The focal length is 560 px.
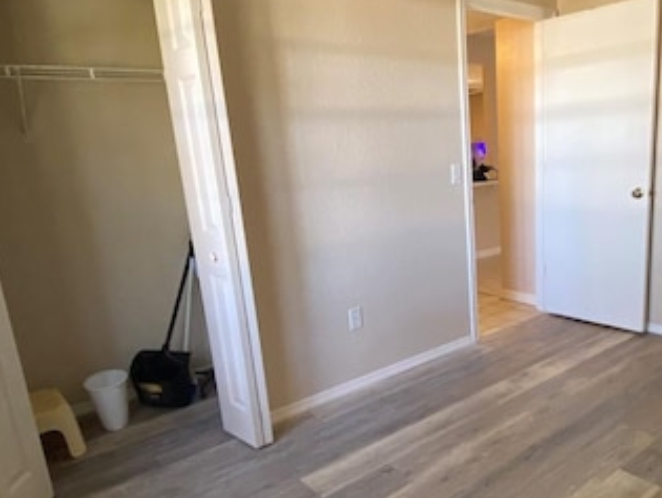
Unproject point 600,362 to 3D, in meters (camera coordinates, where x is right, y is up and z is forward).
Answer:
(1.57, -0.66, 2.94)

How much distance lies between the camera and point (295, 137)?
9.18 ft

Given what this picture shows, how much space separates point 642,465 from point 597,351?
121cm

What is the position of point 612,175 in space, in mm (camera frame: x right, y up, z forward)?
(1789, 473, 3241)

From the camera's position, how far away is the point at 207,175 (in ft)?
7.95

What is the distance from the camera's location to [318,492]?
86.8 inches

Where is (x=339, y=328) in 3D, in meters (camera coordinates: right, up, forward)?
(0.07, -0.43, 3.03)

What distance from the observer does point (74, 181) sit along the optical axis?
321 centimetres

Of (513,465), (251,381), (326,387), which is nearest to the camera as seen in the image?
(513,465)

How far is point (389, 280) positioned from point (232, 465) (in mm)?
1241

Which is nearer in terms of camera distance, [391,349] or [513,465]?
[513,465]

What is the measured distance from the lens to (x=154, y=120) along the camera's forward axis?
3342 millimetres

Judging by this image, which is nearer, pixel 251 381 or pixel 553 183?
pixel 251 381

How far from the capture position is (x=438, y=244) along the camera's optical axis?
3291mm

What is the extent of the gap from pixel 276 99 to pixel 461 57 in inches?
46.3

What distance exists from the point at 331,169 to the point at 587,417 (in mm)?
1751

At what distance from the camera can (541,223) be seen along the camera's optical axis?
3799 millimetres

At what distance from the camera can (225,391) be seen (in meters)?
2.73

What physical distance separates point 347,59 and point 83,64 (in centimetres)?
132

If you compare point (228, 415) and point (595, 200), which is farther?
point (595, 200)

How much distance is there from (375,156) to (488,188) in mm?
3406

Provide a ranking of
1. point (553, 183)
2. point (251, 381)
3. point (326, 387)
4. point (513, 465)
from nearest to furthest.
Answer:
1. point (513, 465)
2. point (251, 381)
3. point (326, 387)
4. point (553, 183)

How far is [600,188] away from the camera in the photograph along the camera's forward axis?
3.33m
